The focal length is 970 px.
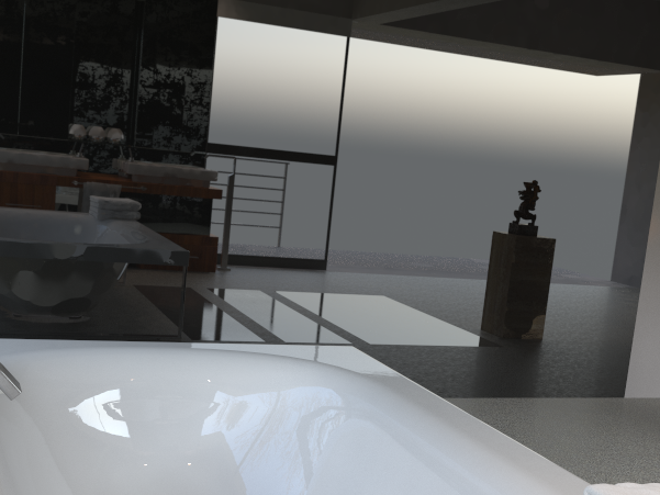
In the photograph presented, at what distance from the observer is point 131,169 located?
401 cm

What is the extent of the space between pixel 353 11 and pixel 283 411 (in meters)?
2.11

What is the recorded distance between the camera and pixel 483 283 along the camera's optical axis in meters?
4.68

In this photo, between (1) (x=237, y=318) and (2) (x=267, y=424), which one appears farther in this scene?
(1) (x=237, y=318)

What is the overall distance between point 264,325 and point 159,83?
1123 mm

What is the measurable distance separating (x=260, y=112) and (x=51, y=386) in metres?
1.90

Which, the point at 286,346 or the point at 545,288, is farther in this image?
the point at 545,288

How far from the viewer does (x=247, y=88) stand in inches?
163

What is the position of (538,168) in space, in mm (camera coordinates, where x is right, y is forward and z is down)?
(1009, 4710, -381)

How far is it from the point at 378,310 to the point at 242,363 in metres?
1.71

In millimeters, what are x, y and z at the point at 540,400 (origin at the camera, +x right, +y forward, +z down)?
(1062, 4846, 768)

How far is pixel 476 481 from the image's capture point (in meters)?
2.05

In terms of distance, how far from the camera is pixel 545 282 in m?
4.81

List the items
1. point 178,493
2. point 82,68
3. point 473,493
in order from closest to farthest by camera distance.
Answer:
1. point 473,493
2. point 178,493
3. point 82,68

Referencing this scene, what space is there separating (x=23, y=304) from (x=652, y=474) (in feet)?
8.50

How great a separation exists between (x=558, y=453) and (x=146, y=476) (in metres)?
1.92

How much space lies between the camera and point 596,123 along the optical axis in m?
4.79

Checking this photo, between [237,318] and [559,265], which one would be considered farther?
[559,265]

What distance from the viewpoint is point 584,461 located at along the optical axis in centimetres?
386

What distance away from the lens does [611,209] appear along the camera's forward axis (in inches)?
193

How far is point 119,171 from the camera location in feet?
13.1

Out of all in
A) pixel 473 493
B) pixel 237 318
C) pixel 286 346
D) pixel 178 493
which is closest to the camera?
pixel 473 493

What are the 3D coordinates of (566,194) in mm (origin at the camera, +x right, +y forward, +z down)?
(1162, 4784, -258)
